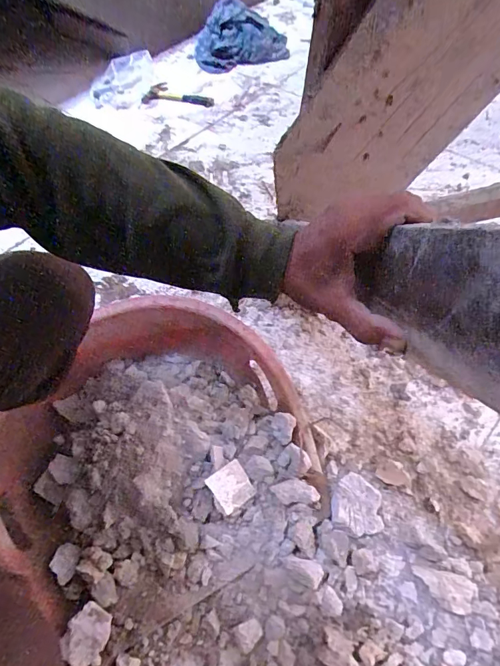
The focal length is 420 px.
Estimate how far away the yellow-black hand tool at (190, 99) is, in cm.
123.8
